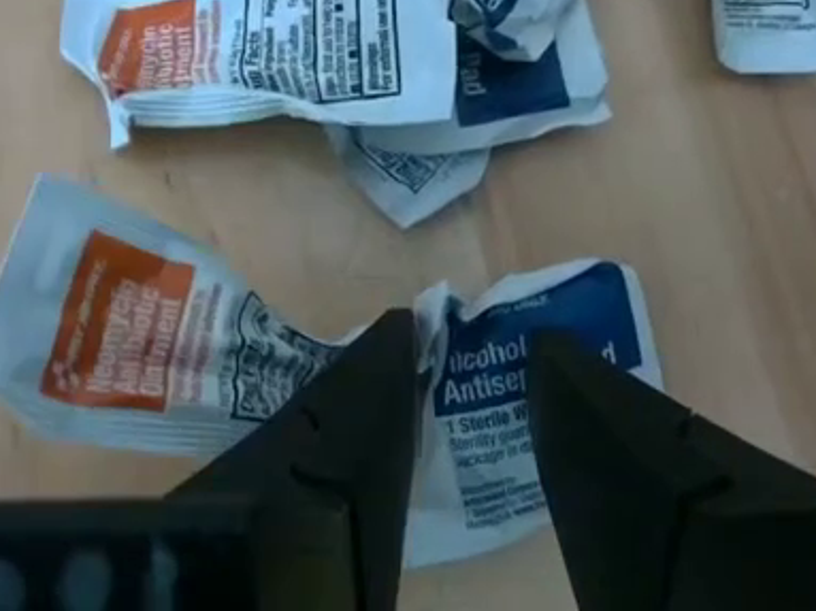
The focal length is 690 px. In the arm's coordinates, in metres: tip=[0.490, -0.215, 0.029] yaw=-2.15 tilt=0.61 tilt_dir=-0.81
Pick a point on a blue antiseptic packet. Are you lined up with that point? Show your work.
Blue antiseptic packet: at (491, 403)
Going straight down, the gripper lands at: (470, 354)
Error right in the image ≈ 0.002 m
Error up in the image ≈ -0.007 m
Image right, in the arm's axes = (cos(yaw), sin(yaw)) = (cos(-2.15), sin(-2.15)) = (-0.547, -0.837)
Image up, in the arm's axes = (-sin(yaw), cos(yaw)) = (0.837, -0.547)
Move = error right × image right + error up × image up = 0.002 × (-0.547, -0.837) + (-0.007) × (0.837, -0.547) = (-0.007, 0.002) m
Target = tip + move = (0.490, -0.215) + (-0.007, 0.002) = (0.483, -0.213) m
Distance to move = √((-0.007)² + 0.002²) = 0.007 m
Lined up (within 0.02 m)? 0.007 < 0.02, so yes
